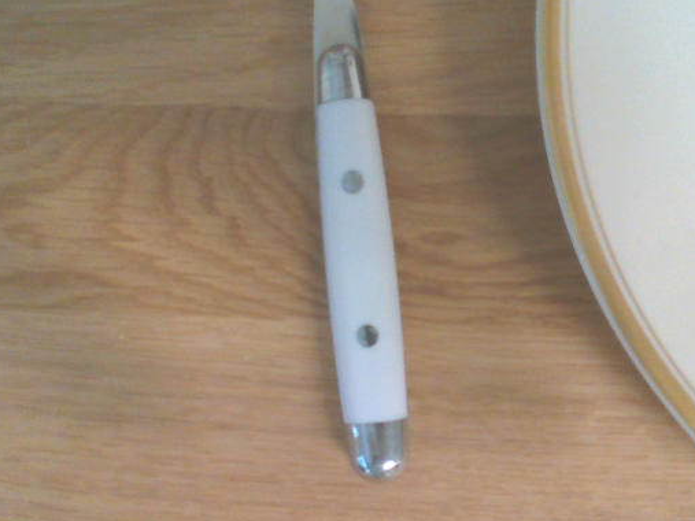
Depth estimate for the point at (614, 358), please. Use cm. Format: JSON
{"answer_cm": 18.0}

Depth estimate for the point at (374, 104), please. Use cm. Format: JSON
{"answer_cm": 18.5}

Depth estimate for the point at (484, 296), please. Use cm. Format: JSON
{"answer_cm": 18.2}

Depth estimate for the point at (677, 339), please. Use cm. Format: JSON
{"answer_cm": 16.0}

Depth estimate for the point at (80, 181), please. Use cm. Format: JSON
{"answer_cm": 18.6}

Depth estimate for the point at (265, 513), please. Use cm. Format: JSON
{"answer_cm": 18.1}

